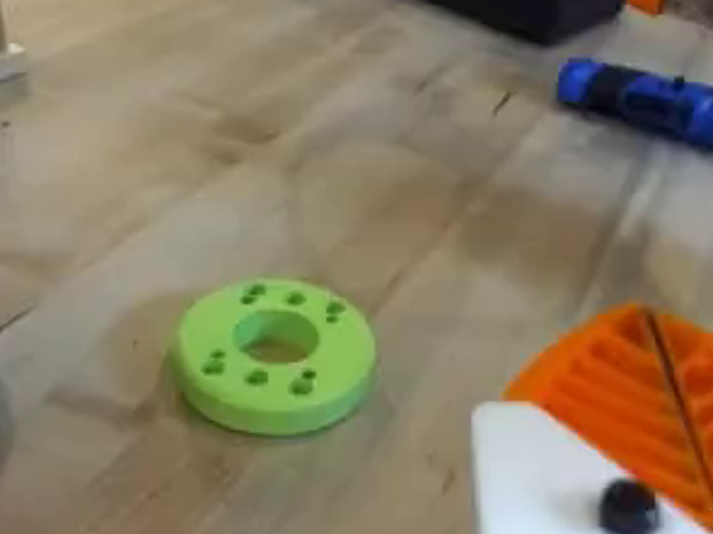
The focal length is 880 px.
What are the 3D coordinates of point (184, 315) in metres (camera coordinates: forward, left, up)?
(0.431, 0.081, -0.023)

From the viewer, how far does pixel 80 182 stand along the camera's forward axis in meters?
0.52

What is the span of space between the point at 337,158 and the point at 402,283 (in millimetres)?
135

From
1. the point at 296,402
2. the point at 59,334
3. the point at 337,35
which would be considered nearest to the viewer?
the point at 296,402

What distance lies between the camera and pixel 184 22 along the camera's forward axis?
724 millimetres

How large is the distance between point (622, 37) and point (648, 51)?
3.8 centimetres

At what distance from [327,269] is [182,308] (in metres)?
0.08

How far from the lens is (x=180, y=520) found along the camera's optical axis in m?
0.33

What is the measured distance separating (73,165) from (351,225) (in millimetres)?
166

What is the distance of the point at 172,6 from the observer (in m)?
0.75

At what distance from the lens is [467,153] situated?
60.3cm

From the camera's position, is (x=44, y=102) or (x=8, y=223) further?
(x=44, y=102)

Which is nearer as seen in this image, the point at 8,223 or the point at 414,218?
the point at 8,223

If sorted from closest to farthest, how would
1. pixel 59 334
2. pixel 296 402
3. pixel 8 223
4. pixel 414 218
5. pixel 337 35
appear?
pixel 296 402 < pixel 59 334 < pixel 8 223 < pixel 414 218 < pixel 337 35

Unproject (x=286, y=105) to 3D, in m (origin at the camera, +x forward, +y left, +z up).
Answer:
(0.627, 0.048, 0.113)

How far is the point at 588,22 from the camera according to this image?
82.1 centimetres

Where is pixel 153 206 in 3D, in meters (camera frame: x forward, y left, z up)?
(0.505, 0.112, 0.033)

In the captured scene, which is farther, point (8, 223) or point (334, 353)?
point (8, 223)

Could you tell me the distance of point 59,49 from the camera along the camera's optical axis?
653 millimetres

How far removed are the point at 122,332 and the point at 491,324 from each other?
0.18 meters

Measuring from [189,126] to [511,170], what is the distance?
214 mm

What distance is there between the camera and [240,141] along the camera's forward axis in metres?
0.58

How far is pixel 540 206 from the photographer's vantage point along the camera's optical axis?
55.6cm
